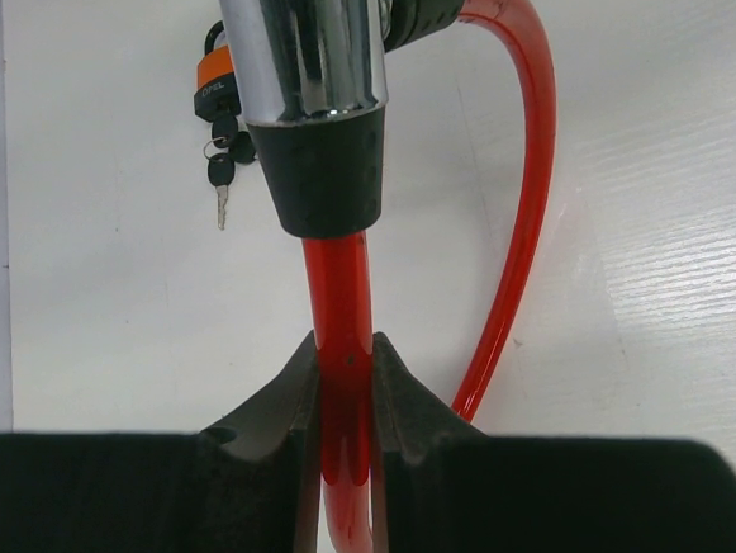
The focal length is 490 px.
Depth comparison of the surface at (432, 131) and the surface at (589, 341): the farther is the surface at (432, 131).
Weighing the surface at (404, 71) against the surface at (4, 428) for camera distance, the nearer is the surface at (404, 71).
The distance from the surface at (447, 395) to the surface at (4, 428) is 16.8 in.
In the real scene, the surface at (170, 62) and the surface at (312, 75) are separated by 15.1 in, point to point.
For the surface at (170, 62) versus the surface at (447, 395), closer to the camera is the surface at (447, 395).
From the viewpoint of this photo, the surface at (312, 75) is 2.8 in away.
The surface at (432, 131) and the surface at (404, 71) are 1.7 in apart.
